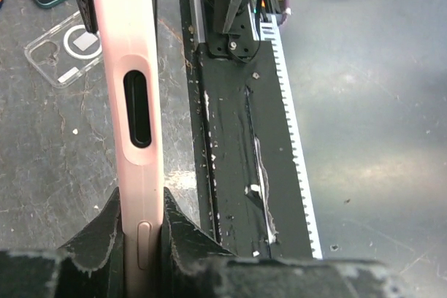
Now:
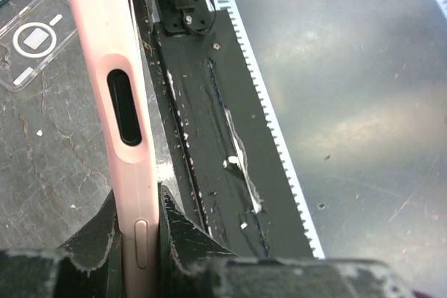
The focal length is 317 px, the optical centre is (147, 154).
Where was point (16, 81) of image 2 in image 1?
[61, 78]
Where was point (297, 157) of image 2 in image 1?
[317, 196]
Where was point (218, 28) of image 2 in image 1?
[260, 58]
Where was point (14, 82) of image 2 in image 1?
[59, 80]
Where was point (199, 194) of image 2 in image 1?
[217, 216]
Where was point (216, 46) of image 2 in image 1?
[255, 75]
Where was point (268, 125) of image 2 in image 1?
[294, 160]
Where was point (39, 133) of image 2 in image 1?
[74, 131]
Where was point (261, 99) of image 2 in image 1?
[291, 134]
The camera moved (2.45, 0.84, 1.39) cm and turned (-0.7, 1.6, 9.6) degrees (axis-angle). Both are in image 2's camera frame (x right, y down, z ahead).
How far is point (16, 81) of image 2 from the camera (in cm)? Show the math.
Same point in image 1: (61, 78)
Lens distortion: small
Corrected for the turn = (61, 78) rotated by (0.7, -1.6, -9.6) degrees = (39, 90)
Shift in x = 39 - 16 = 23 px
Pixels from centre = 39 - 147 = -108 px
Depth = (focal length × move right - pixels from centre × move ahead) / shift = (317 × 2.45 - (-108) × 1.39) / 23 = (776.65 - (-150.12)) / 23 = 926.77 / 23 = 40.3 cm
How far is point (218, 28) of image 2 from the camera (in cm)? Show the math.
Same point in image 1: (260, 58)
Lens distortion: small
Corrected for the turn = (260, 58) rotated by (0.7, -1.6, -9.6) degrees = (233, 38)
Shift in x = 233 - 218 = 15 px
Pixels from centre = 233 - 147 = 86 px
Depth = (focal length × move right - pixels from centre × move ahead) / shift = (317 × 2.45 - 86 × 1.39) / 15 = (776.65 - 119.54) / 15 = 657.11 / 15 = 43.8 cm
